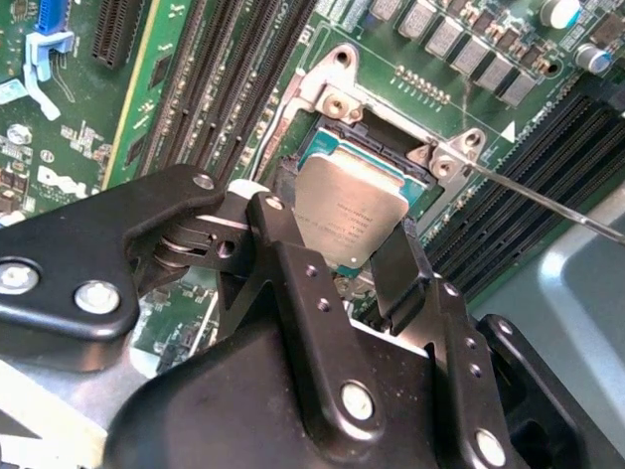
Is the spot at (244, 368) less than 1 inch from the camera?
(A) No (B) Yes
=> A
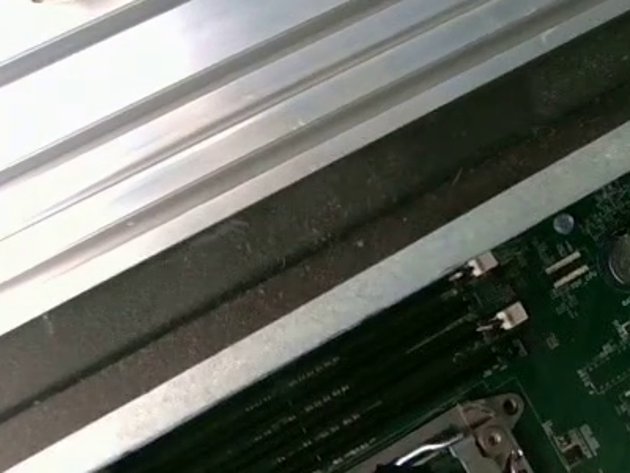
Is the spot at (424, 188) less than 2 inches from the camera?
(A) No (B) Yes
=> A
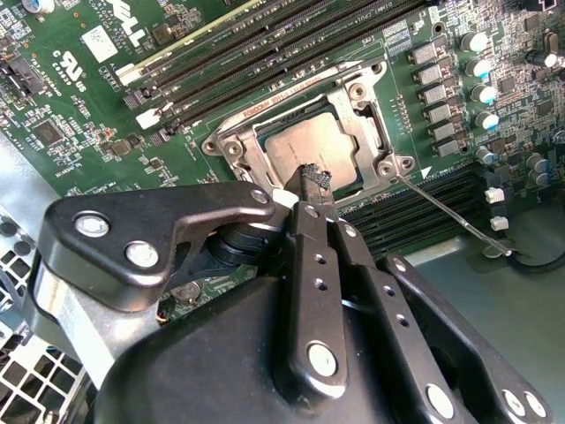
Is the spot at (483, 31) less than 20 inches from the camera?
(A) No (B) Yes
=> B
